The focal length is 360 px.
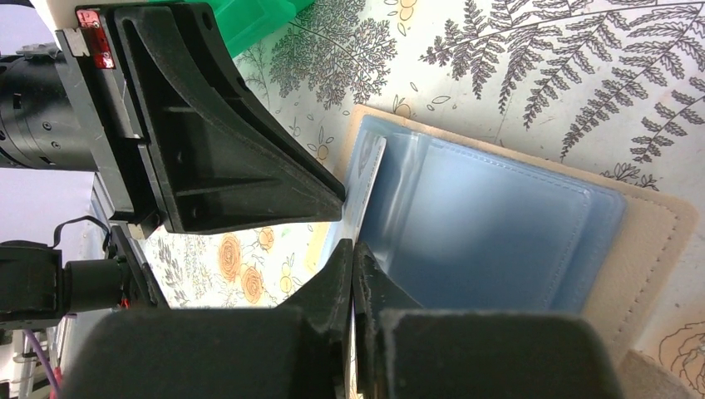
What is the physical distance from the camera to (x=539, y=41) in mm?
138

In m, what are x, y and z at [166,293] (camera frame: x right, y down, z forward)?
(-0.205, 0.097, 0.386)

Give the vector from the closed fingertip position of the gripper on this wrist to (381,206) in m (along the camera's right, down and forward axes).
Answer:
(0.014, -0.017, 0.034)

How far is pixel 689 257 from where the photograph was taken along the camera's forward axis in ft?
0.35

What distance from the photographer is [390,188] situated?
0.18 meters

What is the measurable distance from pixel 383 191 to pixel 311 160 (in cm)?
4.0

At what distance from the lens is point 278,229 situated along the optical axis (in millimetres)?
250

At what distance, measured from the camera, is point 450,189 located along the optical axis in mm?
158

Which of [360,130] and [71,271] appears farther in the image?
[71,271]

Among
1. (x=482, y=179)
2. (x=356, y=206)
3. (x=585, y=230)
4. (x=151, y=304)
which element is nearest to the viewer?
(x=585, y=230)

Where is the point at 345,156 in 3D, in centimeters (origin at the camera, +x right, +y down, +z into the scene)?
(-0.6, -2.7, 20.8)

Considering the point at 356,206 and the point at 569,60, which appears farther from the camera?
the point at 356,206

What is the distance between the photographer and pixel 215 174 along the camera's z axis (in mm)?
171

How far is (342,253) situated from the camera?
122mm

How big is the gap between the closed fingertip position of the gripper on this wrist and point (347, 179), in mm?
60

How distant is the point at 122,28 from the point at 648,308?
203mm

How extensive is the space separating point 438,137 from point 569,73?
0.06 meters

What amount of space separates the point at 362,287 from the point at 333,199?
0.09 metres

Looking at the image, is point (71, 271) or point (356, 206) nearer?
point (356, 206)

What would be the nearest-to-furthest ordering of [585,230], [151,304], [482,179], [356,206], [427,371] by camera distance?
[427,371] → [585,230] → [482,179] → [356,206] → [151,304]

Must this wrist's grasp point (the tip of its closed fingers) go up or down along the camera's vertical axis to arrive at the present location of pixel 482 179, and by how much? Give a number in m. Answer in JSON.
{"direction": "up", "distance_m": 0.028}

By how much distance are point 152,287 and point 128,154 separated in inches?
12.35

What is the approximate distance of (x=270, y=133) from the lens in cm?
17.9

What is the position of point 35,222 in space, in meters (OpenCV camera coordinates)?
(-0.575, 0.033, 0.638)

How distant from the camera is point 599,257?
120 millimetres

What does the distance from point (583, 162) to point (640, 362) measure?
0.220 feet

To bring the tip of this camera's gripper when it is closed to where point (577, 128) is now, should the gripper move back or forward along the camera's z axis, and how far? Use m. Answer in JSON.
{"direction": "back", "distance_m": 0.021}
